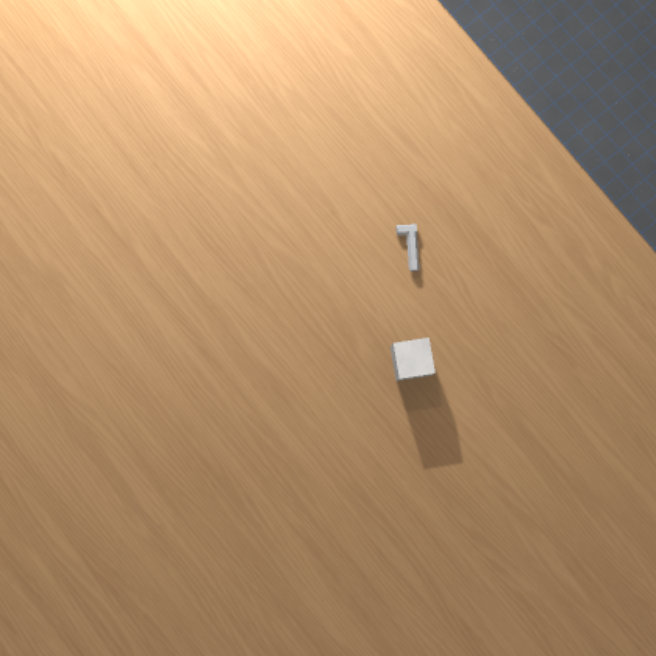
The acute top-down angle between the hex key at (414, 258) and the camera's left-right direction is 87°.
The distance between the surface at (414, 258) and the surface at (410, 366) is 3.6 in.
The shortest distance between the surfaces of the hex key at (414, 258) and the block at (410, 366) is 2.3 in.
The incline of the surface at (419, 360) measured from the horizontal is 0°.
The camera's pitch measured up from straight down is 6°.
